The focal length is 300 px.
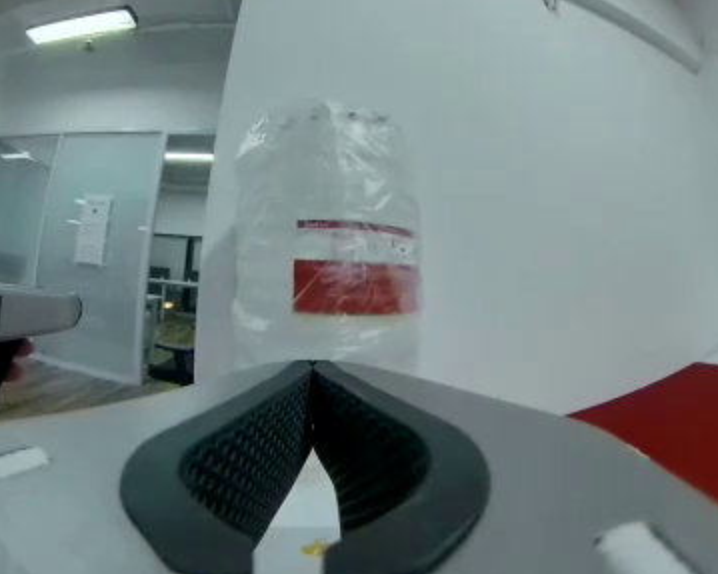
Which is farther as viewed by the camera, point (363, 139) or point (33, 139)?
point (33, 139)

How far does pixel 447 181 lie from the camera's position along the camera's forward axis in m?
0.63

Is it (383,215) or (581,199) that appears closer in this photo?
(383,215)

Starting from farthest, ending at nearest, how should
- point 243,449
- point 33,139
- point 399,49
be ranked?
point 33,139 > point 399,49 > point 243,449

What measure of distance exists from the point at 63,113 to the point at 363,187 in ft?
11.79

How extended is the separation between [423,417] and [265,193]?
0.31 meters

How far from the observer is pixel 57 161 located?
6.189 ft

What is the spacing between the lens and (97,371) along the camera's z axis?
7.151 feet

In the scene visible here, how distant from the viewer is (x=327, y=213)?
0.993 ft

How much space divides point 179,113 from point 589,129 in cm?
288.3

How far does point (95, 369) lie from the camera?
217.5cm

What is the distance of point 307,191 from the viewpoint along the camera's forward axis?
0.30 m

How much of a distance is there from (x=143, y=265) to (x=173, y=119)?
134.6 centimetres

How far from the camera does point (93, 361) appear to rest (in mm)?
2171

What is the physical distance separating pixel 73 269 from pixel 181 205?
124.0 cm

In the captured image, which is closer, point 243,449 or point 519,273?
point 243,449

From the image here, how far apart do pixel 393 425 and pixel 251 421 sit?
0.121 ft

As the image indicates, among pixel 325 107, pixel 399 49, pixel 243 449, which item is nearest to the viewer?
pixel 243 449

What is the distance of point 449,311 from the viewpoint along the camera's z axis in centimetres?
64.5

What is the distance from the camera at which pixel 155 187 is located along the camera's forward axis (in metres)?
2.16

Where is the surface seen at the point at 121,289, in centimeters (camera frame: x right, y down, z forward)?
(-202.5, 12.2, 217.8)

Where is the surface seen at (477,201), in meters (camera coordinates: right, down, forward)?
(0.268, -0.181, 0.648)

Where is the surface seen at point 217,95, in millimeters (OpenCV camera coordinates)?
(-1263, -1684, 2139)
